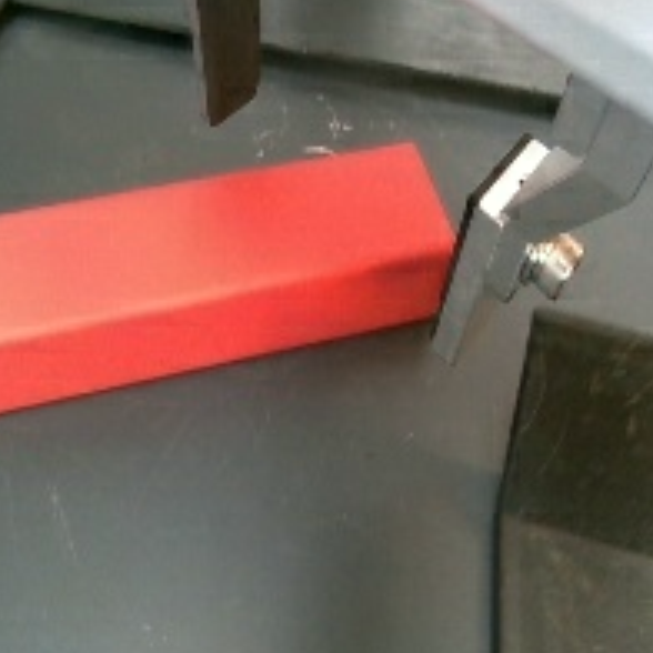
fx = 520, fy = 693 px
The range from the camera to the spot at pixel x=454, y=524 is 0.14 m.
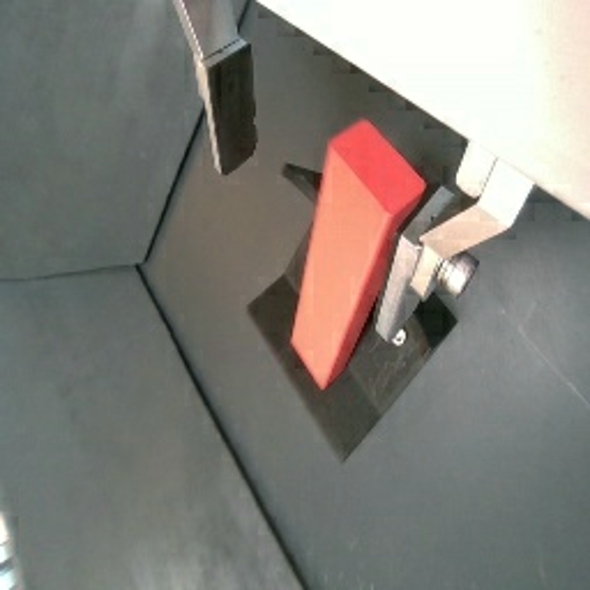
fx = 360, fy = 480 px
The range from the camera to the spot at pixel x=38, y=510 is 0.35 m.
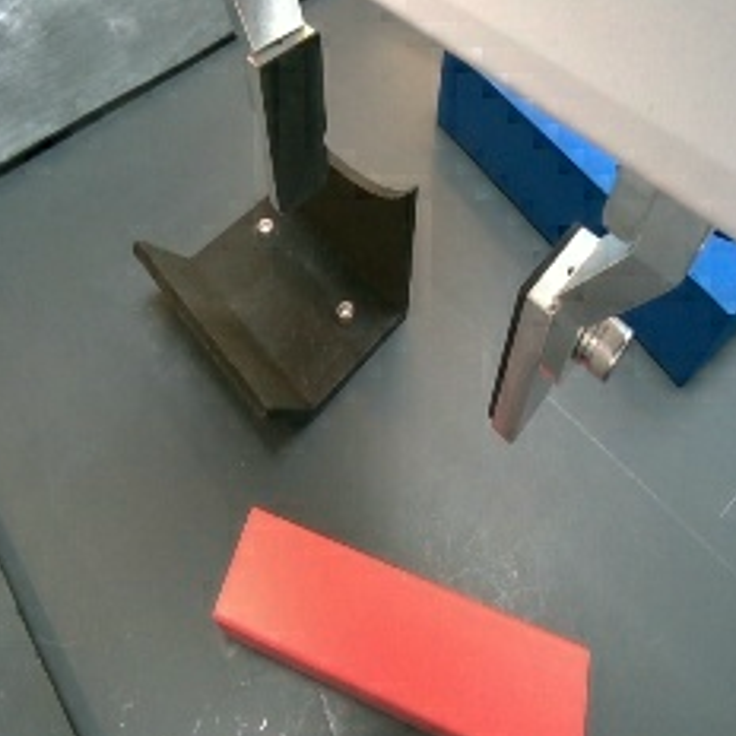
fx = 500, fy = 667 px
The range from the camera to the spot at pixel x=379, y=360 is 0.29 m.
